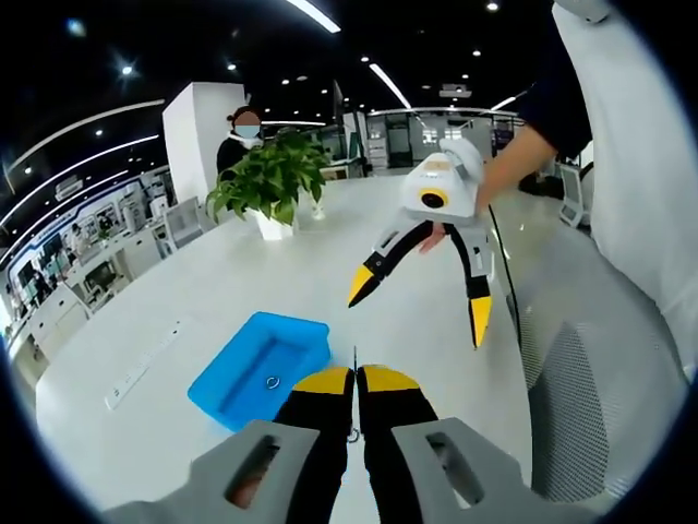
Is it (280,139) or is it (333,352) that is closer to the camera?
(333,352)

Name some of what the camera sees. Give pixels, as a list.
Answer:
- tweezers [354, 366]

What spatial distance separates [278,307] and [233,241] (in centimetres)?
52.0

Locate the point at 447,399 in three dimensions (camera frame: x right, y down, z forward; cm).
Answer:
(10.4, 15.1, 20.7)

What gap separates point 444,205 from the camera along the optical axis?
0.20 metres

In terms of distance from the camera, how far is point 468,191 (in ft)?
0.64

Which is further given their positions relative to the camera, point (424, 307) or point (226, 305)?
point (226, 305)

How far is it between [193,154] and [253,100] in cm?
198.6

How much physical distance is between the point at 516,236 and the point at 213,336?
2992mm

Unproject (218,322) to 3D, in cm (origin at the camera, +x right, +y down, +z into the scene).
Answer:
(-25.6, 11.3, 37.3)

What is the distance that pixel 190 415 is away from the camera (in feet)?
0.64

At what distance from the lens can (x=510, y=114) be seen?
399.0 centimetres

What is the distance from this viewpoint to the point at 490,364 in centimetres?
23.3

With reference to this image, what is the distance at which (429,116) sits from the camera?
4793 mm

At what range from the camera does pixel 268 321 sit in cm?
30.6

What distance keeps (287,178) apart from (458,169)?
1.679 feet

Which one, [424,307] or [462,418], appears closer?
[462,418]

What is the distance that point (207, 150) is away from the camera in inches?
93.84
